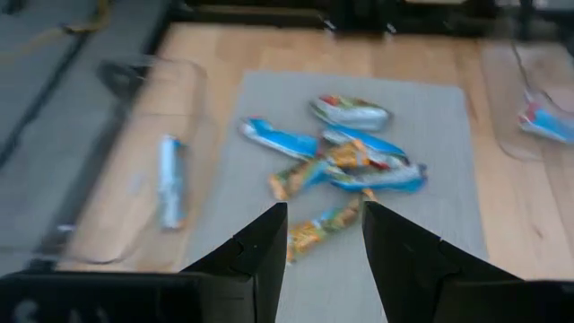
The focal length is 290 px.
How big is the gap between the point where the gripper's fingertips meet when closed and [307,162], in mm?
284

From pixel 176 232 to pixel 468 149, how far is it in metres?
0.425

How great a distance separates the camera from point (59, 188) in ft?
1.285

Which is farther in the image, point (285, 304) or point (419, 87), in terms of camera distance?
point (419, 87)

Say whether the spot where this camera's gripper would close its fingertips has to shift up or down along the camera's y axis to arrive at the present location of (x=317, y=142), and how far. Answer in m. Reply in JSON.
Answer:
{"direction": "up", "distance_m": 0.051}

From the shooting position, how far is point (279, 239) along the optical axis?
0.087 metres

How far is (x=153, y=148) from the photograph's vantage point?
0.437 meters

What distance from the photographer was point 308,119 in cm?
45.4

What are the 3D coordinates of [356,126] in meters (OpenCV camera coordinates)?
(0.101, -0.056, 0.436)

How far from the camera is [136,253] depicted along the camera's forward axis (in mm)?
361

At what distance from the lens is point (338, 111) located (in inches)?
17.15

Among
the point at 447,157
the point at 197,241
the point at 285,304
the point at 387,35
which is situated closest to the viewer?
the point at 285,304

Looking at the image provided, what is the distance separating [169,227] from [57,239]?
0.454ft

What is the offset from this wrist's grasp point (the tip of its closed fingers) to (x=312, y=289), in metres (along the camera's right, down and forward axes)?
(0.017, 0.125, 0.225)

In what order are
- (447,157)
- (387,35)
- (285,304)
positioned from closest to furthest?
1. (285,304)
2. (447,157)
3. (387,35)

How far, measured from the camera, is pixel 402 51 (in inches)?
20.65

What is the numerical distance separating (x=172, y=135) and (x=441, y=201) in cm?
39.9

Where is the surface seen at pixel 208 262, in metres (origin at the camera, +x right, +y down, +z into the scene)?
(-0.017, 0.021, 0.061)

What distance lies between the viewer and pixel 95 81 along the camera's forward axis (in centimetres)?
49.8

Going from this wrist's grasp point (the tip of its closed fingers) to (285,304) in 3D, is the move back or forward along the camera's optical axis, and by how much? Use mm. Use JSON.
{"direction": "forward", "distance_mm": 218}

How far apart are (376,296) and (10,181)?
0.521 metres

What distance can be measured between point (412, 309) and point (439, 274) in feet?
0.056

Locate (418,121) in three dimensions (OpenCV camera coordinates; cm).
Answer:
(19.9, -6.6, 44.7)

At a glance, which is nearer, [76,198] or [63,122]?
[76,198]

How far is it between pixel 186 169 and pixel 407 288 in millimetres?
388

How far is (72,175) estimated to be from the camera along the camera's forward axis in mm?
401

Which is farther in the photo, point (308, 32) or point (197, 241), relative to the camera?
point (308, 32)
